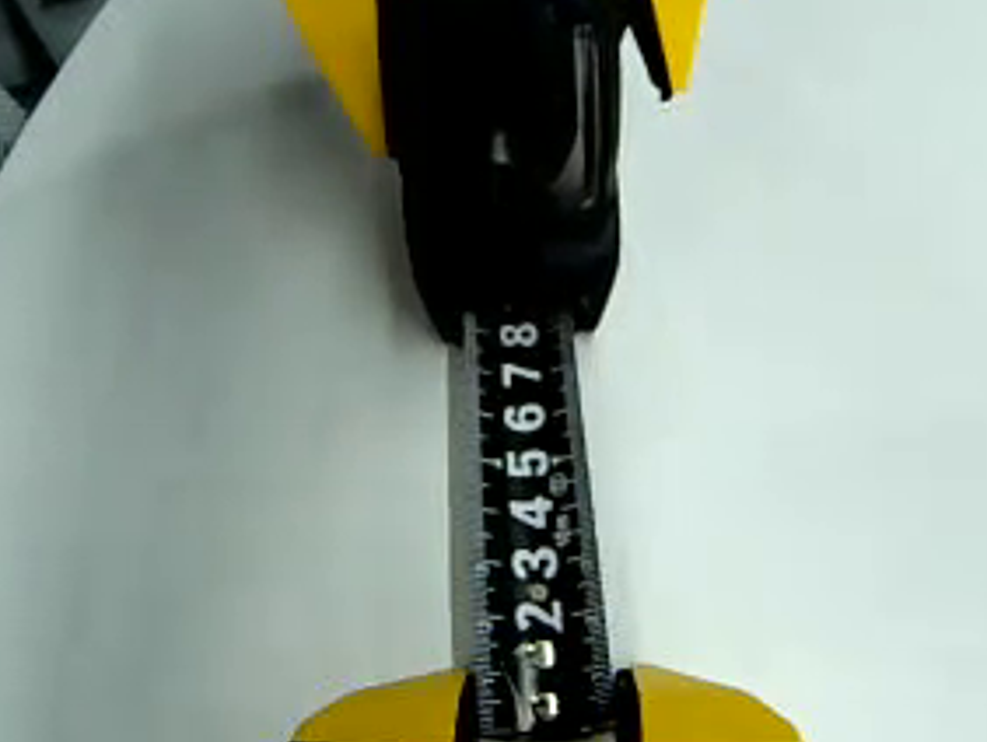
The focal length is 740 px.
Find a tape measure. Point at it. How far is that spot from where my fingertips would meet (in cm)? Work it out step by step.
Where the fingertips would meet: pixel (569, 644), depth: about 12.5 cm
Tape measure: pixel (544, 673), depth: about 11.5 cm
Ahead = object depth - fingertip depth = 11.5 - 12.5 = -1.0 cm
Right of the fingertips: about -0.5 cm
Down from the fingertips: about 0.1 cm
Distance = sqrt(ahead^2 + right^2 + down^2) = sqrt((-1.0)^2 + (-0.5)^2 + 0.1^2) = 1.1 cm
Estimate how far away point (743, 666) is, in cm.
13.1
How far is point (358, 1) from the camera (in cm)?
13.8
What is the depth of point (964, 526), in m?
0.15
